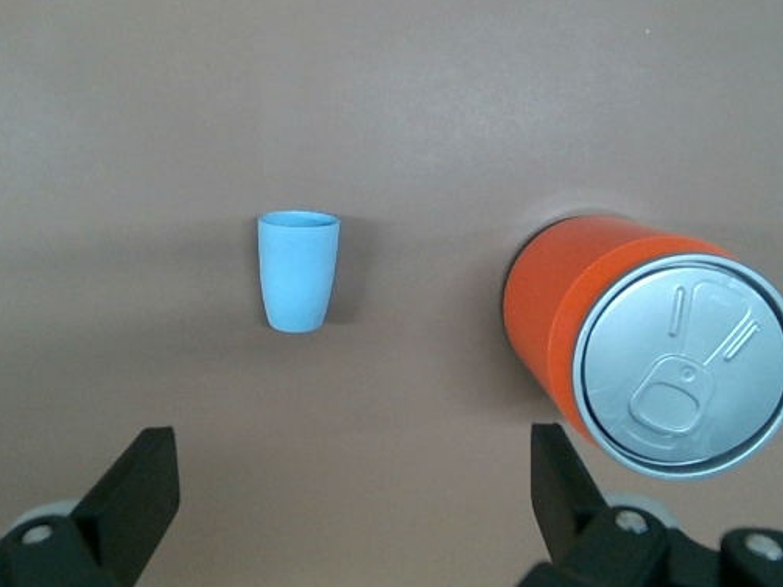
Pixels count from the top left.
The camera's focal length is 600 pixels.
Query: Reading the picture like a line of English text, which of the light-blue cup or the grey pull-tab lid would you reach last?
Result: the grey pull-tab lid
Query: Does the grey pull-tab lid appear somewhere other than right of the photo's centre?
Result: no
